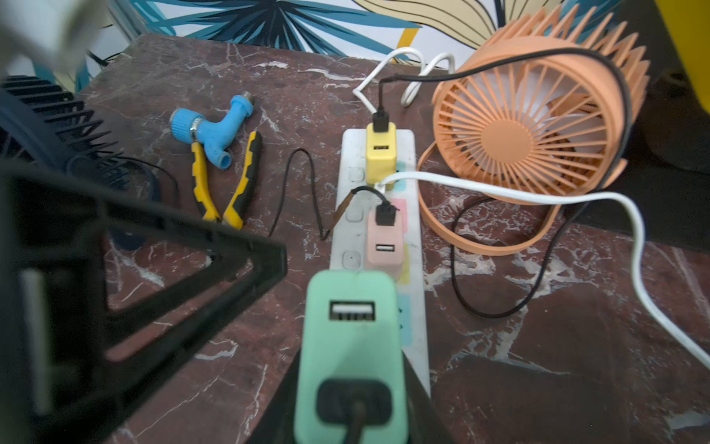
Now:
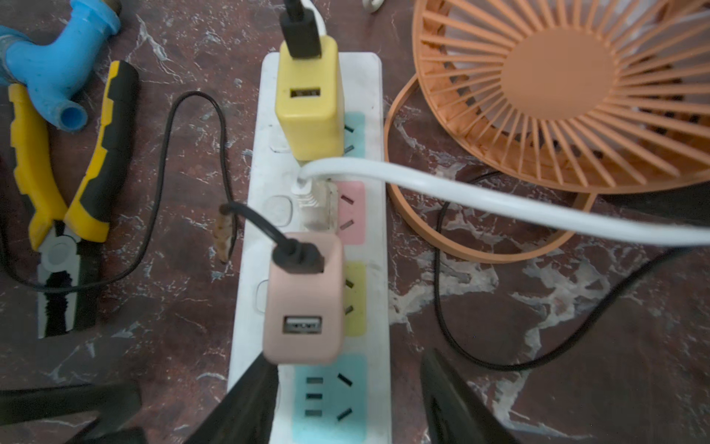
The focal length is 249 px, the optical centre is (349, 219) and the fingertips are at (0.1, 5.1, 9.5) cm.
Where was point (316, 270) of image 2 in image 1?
[391, 223]
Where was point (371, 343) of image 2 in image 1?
[413, 289]
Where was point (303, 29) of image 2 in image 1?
[382, 119]
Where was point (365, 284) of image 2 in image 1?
[408, 254]
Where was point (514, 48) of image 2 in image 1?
[485, 128]
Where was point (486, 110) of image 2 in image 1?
[476, 159]
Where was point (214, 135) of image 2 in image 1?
[307, 174]
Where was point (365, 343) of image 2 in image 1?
[409, 288]
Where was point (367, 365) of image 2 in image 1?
[411, 302]
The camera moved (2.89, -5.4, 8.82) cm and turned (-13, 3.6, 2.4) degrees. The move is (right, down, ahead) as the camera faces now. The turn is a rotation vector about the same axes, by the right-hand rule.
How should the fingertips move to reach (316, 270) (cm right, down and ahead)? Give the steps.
In image 1: (391, 223)
Lens distortion: small
Corrected for the turn = (391, 223) rotated by (13, -3.6, -2.4) degrees = (375, 164)
Disparity in y = 164 - 270 = -106 px
Pixels from centre = 164 - 219 = -55 px
Depth = (focal length × move down - pixels from centre × move ahead) / disparity = (249 × (-5.4) - (-55) × 8.82) / (-106) = (-1344.6 - (-485.1)) / (-106) = -859.5 / (-106) = 8.1 cm
Right of the camera ≈ -1.1 cm
Down from the camera ≈ 1.5 cm
Offset = (right, down, depth) - fingertips = (-1.1, 1.5, 8.1) - (0.1, 5.1, 9.5) = (-1.2, -3.6, -1.4) cm
Between the fingers? no
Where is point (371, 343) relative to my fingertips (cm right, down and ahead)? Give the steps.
In image 1: (413, 289)
Lens distortion: small
Corrected for the turn = (413, 289) rotated by (13, -3.6, -2.4) degrees = (396, 228)
Disparity in y = 228 - 343 = -115 px
Pixels from centre = 228 - 219 = 9 px
Depth = (focal length × move down - pixels from centre × move ahead) / disparity = (249 × (-5.4) - 9 × 8.82) / (-115) = (-1344.6 - 79.38) / (-115) = -1423.98 / (-115) = 12.4 cm
Right of the camera ≈ 1.1 cm
Down from the camera ≈ 5.7 cm
Offset = (right, down, depth) - fingertips = (1.1, 5.7, 12.4) - (0.1, 5.1, 9.5) = (1.0, 0.6, 2.9) cm
Between the fingers? no
